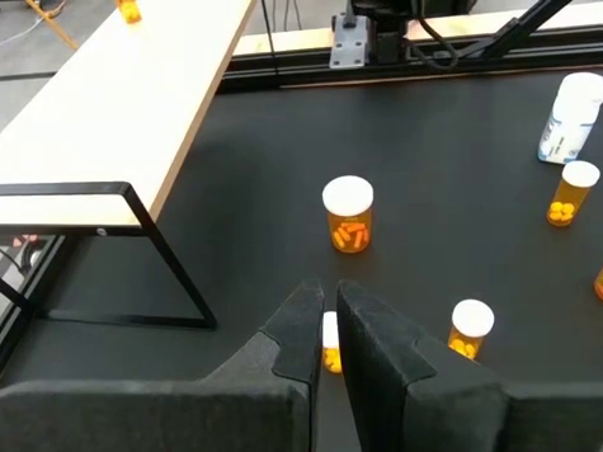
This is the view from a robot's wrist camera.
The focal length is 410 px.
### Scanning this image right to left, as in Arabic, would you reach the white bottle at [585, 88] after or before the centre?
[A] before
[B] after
A

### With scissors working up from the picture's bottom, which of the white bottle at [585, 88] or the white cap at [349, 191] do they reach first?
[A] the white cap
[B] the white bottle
A

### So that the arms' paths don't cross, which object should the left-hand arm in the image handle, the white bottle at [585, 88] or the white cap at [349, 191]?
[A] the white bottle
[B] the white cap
B

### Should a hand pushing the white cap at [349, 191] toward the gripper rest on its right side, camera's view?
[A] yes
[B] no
A

